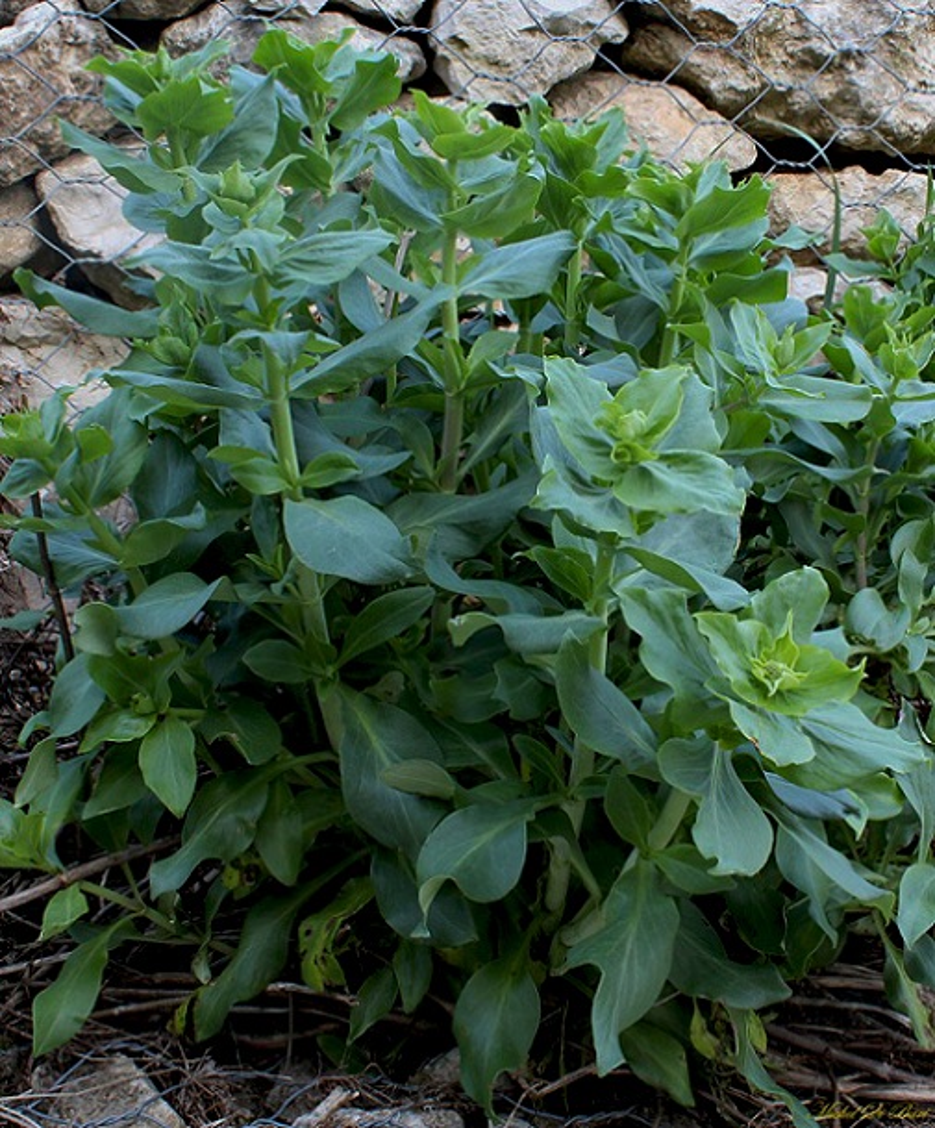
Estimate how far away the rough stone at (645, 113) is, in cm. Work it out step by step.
Edges: (563, 83), (752, 165)
True size ≈ 33.4 cm
Size in pixels = sqrt((752 - 563)^2 + (165 - 83)^2) = 206 px
Focal length ≈ 1200 px
Distance = focal length * true size / size in pixels = 1200 * 33.4 / 206 = 194.6 cm
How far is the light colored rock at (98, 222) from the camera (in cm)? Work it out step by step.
Edges: (39, 174), (143, 305)
True size ≈ 24.0 cm
Size in pixels = sqrt((143 - 39)^2 + (305 - 174)^2) = 167 px
Distance = focal length * true size / size in pixels = 1200 * 24.0 / 167 = 172.5 cm
